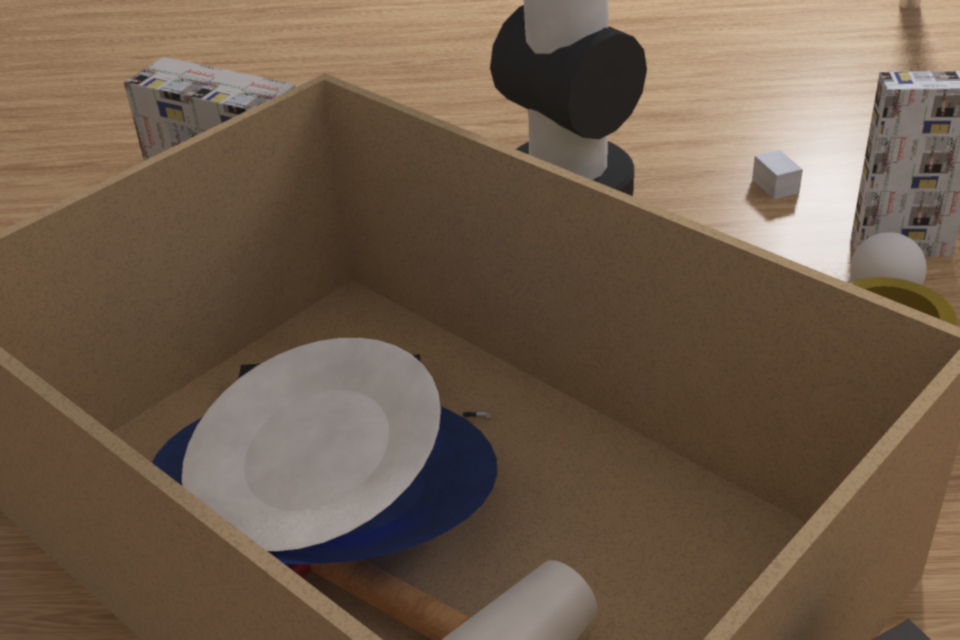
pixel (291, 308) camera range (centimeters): 111
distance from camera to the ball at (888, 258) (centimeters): 105
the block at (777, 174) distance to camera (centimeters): 123
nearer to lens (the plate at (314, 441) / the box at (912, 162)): plate
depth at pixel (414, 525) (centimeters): 82
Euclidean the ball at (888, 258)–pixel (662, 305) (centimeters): 29
